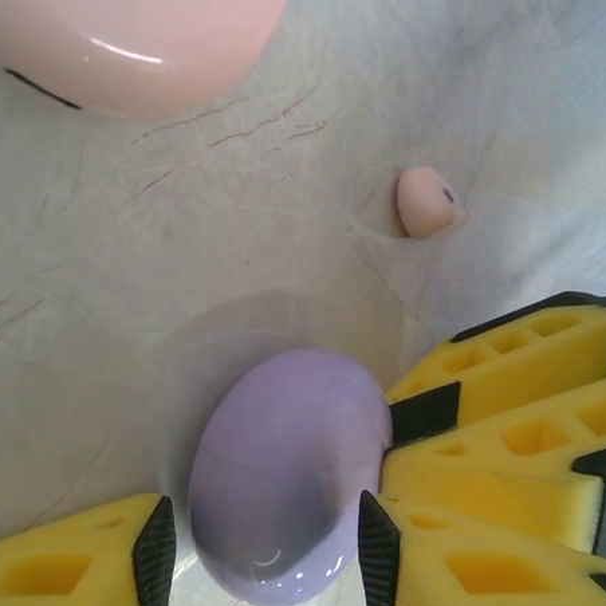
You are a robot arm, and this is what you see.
Input: Compare the depth of the glossy pale pink rounded case at (114,56) and the pale pink earbud at (429,208); which is closer to the camera?
Output: The glossy pale pink rounded case
Input: Test: the pale pink earbud at (429,208) width greater than 3 cm? Return a boolean.
Output: False
Input: Based on this photo, what's the distance between the pale pink earbud at (429,208) and the glossy pale pink rounded case at (114,56) (cm)? Roughly is fine.
Output: Approximately 8 cm
